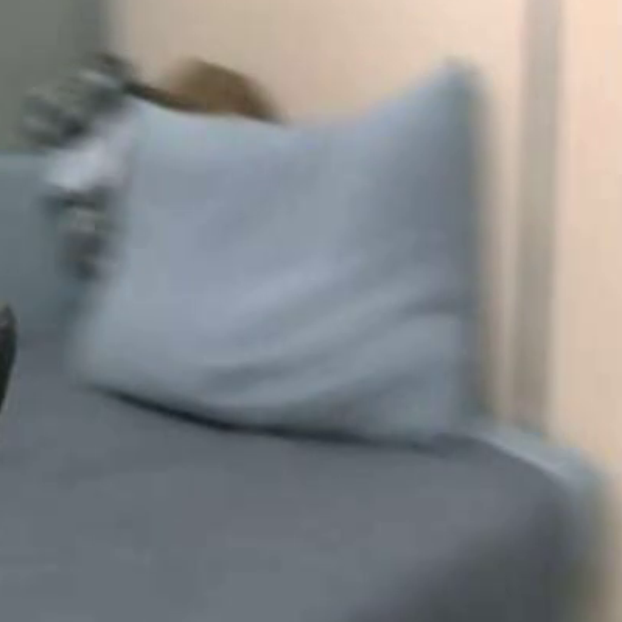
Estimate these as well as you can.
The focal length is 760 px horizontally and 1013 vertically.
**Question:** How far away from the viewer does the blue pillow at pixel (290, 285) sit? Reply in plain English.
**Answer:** The blue pillow at pixel (290, 285) lies at roughly 108.2 centimetres from the camera.

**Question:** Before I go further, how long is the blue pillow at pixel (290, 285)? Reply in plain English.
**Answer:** The maximum extent of the blue pillow at pixel (290, 285) is roughly 57.6 centimetres.

